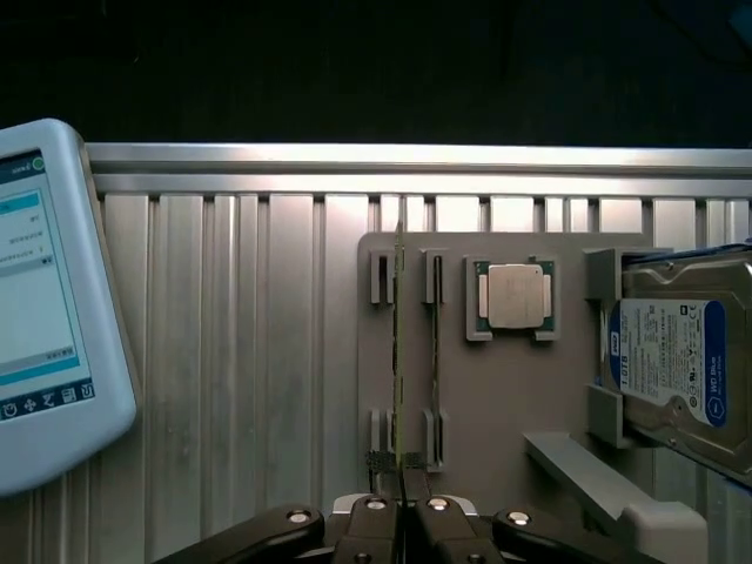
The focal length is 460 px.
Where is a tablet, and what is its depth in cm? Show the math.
Pixel: (48, 306)
Opposite edges: (69, 126), (69, 468)
Size in pixels = 468 - 126 = 342 px
Actual size ≈ 21.9 cm
Distance from the camera = focal length * actual size / size in pixels = 460 * 21.9 / 342 = 29.5 cm
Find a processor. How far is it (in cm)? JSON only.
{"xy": [512, 295], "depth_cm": 30.9}
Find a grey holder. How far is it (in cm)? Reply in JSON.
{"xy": [494, 398], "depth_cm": 32.1}
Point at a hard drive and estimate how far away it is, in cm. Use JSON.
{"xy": [676, 353], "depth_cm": 23.8}
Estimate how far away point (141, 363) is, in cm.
32.8
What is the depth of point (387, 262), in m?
0.310
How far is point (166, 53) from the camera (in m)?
1.181
